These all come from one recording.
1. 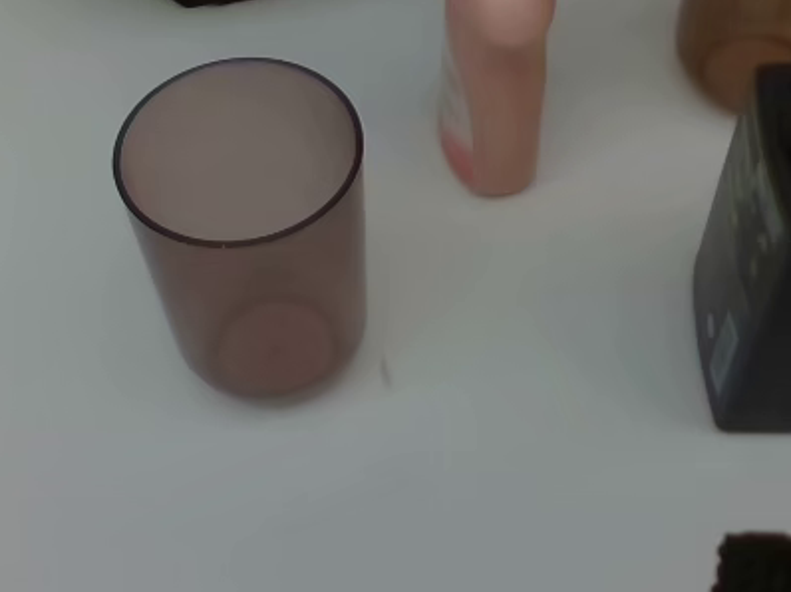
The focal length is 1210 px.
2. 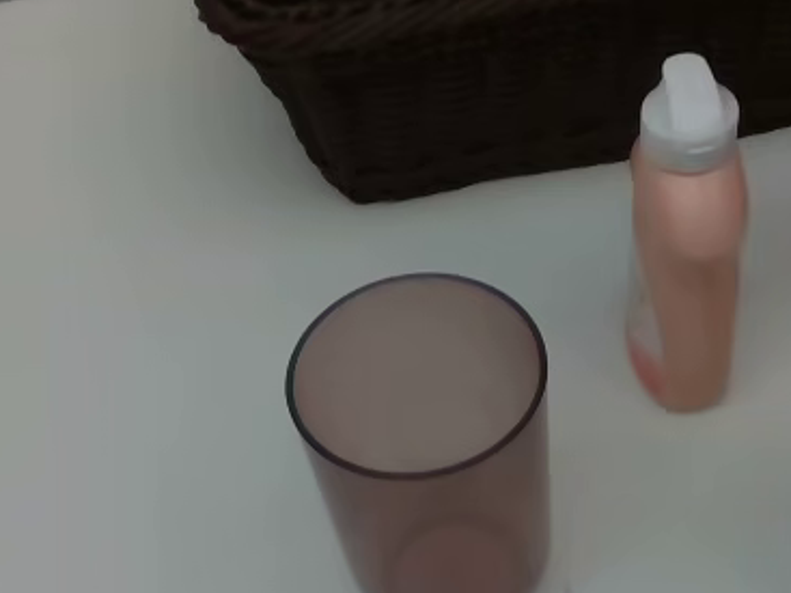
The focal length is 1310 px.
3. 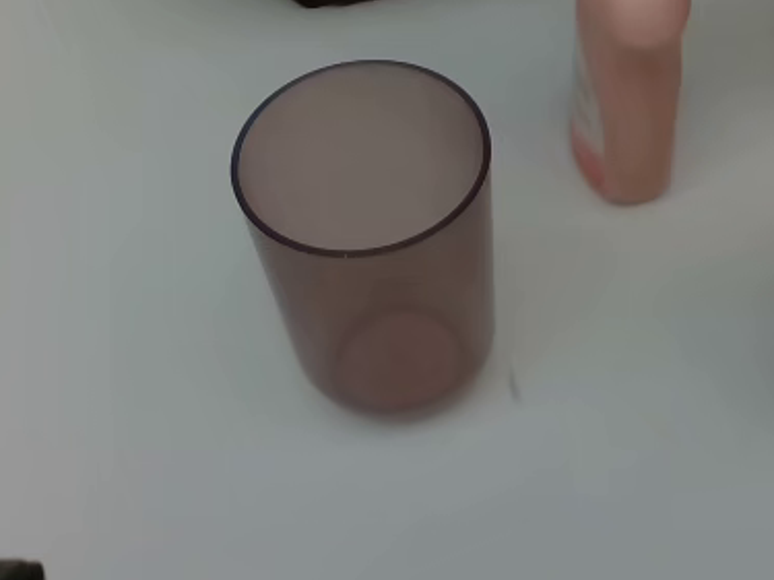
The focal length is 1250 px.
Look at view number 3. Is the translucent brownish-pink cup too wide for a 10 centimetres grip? no
